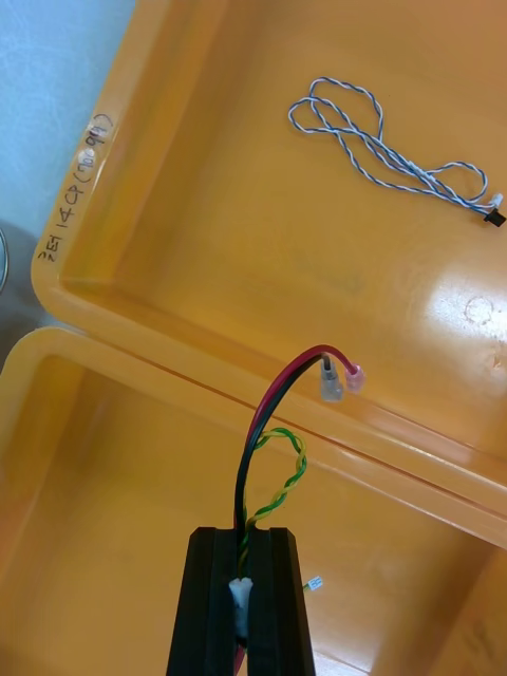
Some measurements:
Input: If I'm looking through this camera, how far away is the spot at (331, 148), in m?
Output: 0.261m from the camera.
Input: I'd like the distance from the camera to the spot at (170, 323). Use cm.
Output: That's 25.0cm.
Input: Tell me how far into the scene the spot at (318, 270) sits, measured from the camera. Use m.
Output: Somewhere near 0.268m.
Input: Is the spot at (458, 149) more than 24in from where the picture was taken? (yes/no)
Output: No
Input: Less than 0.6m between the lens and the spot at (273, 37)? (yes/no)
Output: Yes
